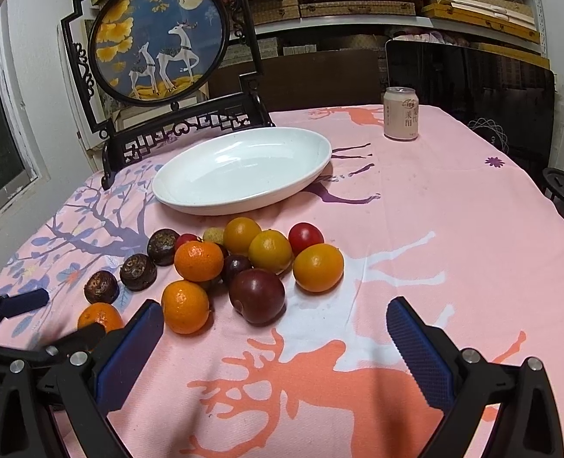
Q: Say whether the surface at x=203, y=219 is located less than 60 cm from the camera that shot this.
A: yep
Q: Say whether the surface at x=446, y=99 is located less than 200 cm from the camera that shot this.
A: yep
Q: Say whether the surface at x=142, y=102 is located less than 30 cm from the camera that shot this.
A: nope
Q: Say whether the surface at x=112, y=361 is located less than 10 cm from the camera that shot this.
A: yep
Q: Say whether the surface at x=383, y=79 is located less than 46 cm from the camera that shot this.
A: nope
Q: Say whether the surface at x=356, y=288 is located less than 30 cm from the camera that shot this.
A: yep
